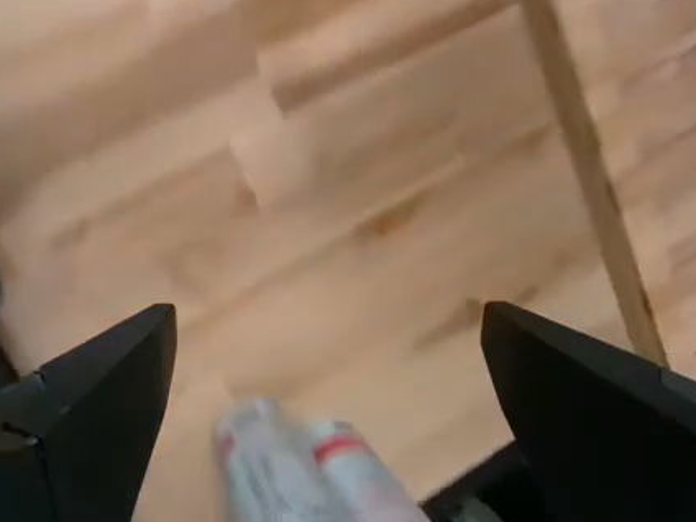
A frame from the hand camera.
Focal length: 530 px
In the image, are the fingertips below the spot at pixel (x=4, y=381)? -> No
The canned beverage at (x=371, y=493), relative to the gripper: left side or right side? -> Right
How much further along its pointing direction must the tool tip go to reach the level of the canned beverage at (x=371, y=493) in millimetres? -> 125 mm
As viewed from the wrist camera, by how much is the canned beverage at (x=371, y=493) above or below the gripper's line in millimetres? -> Down: 173 mm
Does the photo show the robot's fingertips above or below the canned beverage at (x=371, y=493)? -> Above
